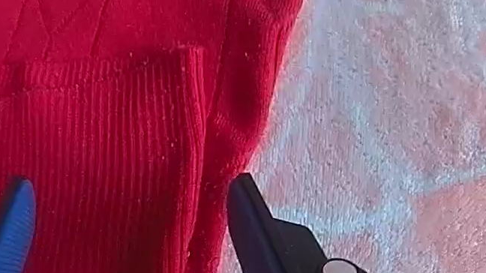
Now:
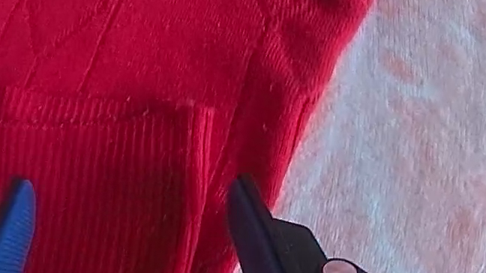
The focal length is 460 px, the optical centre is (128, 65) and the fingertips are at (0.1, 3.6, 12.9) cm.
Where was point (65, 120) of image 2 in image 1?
[79, 81]
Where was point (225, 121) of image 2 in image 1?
[214, 58]
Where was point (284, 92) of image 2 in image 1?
[261, 25]
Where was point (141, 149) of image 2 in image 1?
[145, 92]
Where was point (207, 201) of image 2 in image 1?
[207, 128]
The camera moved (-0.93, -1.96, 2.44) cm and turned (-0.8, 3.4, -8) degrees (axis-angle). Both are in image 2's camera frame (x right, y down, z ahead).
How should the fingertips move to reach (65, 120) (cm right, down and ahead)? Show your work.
Match in image 1: (79, 81)
Lens distortion: small
With the camera's turn undone = (79, 81) rotated by (0.8, -3.4, 8) degrees = (50, 66)
Disparity in y = 66 - 120 = -54 px
Pixels from centre = 66 - 65 = 1 px
Depth = (focal length * move down - pixels from centre * move ahead) / disparity = (460 * (-1.96) - 1 * 2.44) / (-54) = (-901.6 - 2.44) / (-54) = -904.04 / (-54) = 16.7 cm
Right of the camera = (x - centre x) * depth / focal length = (65 - 128) * 16.7 / 460 = -2.3 cm
Down from the camera = (y - centre y) * depth / focal length = (120 - 65) * 16.7 / 460 = 2.0 cm
From the fingertips = (right, down, depth) - fingertips = (-2.3, 2.0, 16.7) - (0.1, 3.6, 12.9) = (-2.4, -1.6, 3.8) cm
Between the fingers? no
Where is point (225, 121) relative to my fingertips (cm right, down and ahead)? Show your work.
Match in image 1: (214, 58)
Lens distortion: small
With the camera's turn undone = (214, 58) rotated by (0.8, -3.4, 8) degrees = (187, 62)
Disparity in y = 62 - 121 = -59 px
Pixels from centre = 62 - 65 = -3 px
Depth = (focal length * move down - pixels from centre * move ahead) / disparity = (460 * (-1.96) - (-3) * 2.44) / (-59) = (-901.6 - (-7.32)) / (-59) = -894.28 / (-59) = 15.2 cm
Right of the camera = (x - centre x) * depth / focal length = (225 - 128) * 15.2 / 460 = 3.2 cm
Down from the camera = (y - centre y) * depth / focal length = (121 - 65) * 15.2 / 460 = 1.9 cm
From the fingertips = (right, down, depth) - fingertips = (3.2, 1.9, 15.2) - (0.1, 3.6, 12.9) = (3.1, -1.7, 2.3) cm
Between the fingers? no
